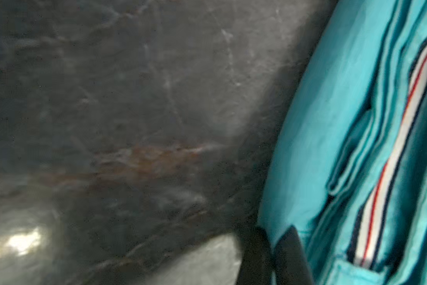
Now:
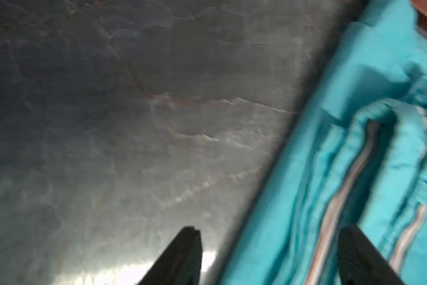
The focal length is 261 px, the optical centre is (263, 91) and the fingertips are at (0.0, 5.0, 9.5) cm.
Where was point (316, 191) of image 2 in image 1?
[416, 18]
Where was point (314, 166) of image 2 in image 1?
out of view
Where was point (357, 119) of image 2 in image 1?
out of view
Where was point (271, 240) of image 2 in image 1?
[349, 93]
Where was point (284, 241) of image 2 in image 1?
[366, 95]
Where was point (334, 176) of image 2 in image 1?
out of view
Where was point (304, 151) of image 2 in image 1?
out of view
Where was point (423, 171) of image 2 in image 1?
out of view
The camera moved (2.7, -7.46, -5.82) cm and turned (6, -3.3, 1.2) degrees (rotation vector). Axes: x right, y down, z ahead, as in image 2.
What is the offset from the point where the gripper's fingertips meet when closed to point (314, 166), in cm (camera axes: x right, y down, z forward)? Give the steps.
Match in image 1: out of view, so can't triangulate
Depth by eye ≈ 15.8 cm
Right of the camera ≈ 3.1 cm
Down from the camera ≈ 4.2 cm
Offset = (right, down, depth) - fingertips = (3.1, 4.2, 15.8) - (0.0, 5.0, 9.5) = (3.1, -0.8, 6.3) cm
Between the fingers? no
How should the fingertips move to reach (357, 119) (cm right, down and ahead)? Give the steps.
Match in image 1: out of view, so can't triangulate
Depth by eye ≈ 16.3 cm
Right of the camera ≈ 5.9 cm
Down from the camera ≈ 1.6 cm
Offset = (right, down, depth) - fingertips = (5.9, 1.6, 16.3) - (0.0, 5.0, 9.5) = (5.9, -3.4, 6.8) cm
Between the fingers? no
